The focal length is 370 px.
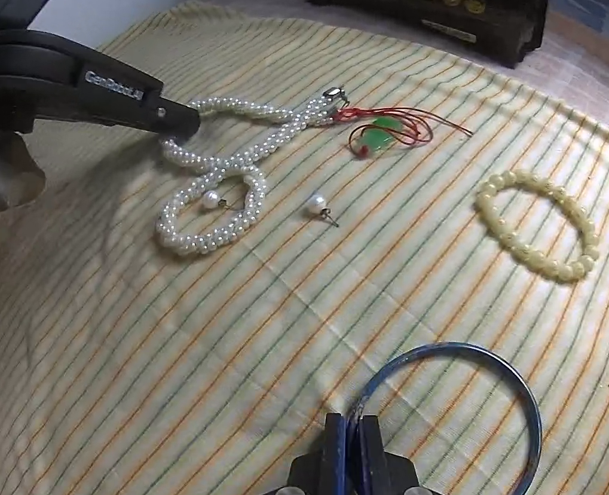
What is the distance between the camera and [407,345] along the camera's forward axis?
12.6 centimetres

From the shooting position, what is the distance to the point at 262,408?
12.3cm

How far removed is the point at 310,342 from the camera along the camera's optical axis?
13.3cm

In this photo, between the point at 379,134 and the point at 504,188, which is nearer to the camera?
the point at 504,188

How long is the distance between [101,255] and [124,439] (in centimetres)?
9.6

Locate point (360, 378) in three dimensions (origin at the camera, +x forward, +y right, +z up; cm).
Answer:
(12.3, 1.9, -4.6)

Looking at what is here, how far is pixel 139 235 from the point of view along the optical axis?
0.577ft

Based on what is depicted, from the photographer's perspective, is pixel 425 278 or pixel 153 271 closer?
pixel 425 278

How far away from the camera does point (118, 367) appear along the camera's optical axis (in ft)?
0.46

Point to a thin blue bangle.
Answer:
[520, 390]

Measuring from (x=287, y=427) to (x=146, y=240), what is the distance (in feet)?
0.37

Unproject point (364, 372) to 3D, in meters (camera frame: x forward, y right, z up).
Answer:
(0.124, 0.021, -0.044)

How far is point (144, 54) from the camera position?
30.1 cm

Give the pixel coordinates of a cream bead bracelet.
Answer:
(538, 228)

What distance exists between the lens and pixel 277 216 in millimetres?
168

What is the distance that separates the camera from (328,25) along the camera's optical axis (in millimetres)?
262

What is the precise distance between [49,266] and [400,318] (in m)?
0.20

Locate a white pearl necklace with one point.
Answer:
(248, 156)

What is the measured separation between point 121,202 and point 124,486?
14.6 cm

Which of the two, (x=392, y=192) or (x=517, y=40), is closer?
(x=392, y=192)
